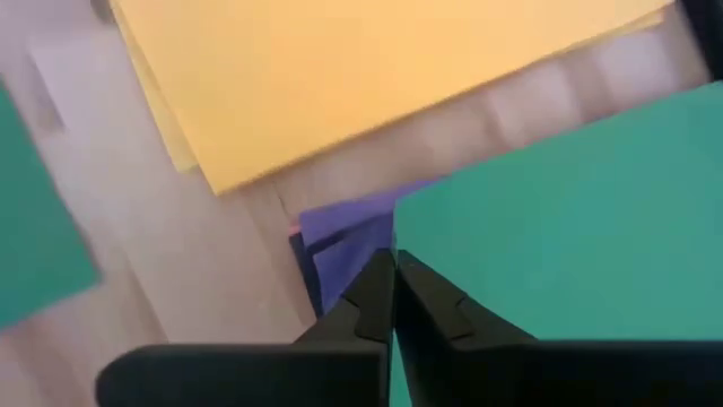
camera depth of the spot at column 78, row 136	0.128 metres
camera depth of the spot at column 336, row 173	0.157 metres
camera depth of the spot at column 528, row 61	0.198 metres
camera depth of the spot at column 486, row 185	0.177 metres
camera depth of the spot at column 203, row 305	0.135 metres
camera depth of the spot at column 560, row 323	0.169 metres
